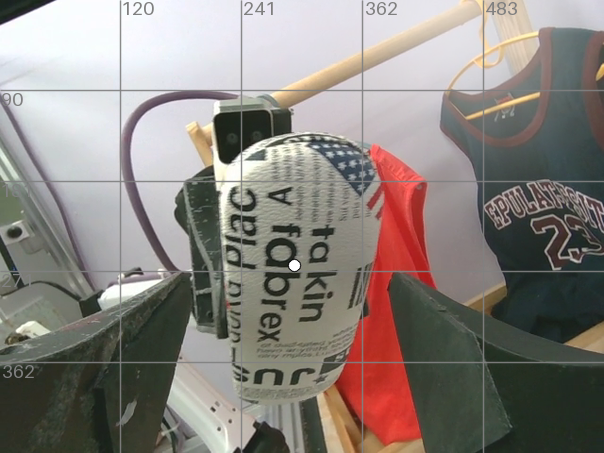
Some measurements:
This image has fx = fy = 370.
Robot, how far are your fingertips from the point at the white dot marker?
about 1.7 centimeters
